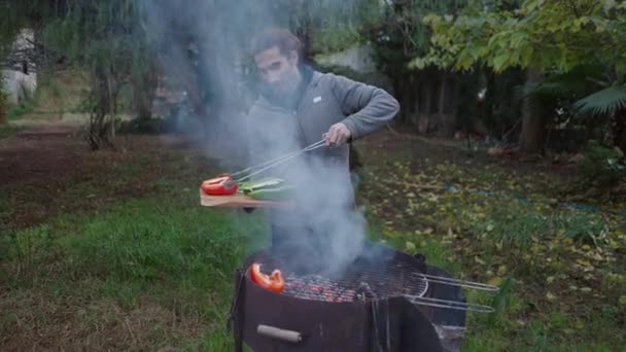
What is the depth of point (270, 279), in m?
2.13
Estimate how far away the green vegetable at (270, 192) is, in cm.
242.8
